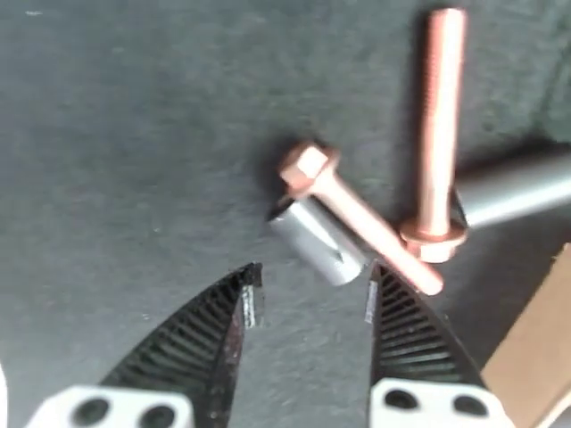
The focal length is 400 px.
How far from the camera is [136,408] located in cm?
7.2

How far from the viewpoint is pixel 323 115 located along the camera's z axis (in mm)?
148

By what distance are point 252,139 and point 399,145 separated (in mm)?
55

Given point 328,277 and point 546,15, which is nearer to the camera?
point 546,15

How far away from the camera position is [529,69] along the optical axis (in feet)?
0.451

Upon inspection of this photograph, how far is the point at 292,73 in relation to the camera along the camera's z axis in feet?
0.465

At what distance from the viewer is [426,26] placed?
0.133 metres

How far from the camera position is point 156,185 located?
16.4 centimetres

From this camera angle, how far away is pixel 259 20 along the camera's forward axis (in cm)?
13.4

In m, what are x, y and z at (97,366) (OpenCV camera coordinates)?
(-0.096, 0.083, 0.214)

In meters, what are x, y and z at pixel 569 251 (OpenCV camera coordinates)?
(0.119, 0.018, 0.167)

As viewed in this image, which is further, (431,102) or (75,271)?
(75,271)

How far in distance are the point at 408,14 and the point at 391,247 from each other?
0.083 m

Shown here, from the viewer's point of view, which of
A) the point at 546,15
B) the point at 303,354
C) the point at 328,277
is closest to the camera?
the point at 546,15

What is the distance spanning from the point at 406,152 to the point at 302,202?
0.044m

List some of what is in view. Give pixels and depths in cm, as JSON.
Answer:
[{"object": "sleeve", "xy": [318, 238], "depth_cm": 15.6}, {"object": "bolts", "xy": [441, 108], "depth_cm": 13.5}]

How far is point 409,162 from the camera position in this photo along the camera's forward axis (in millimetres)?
155

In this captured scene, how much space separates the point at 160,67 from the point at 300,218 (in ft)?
0.240
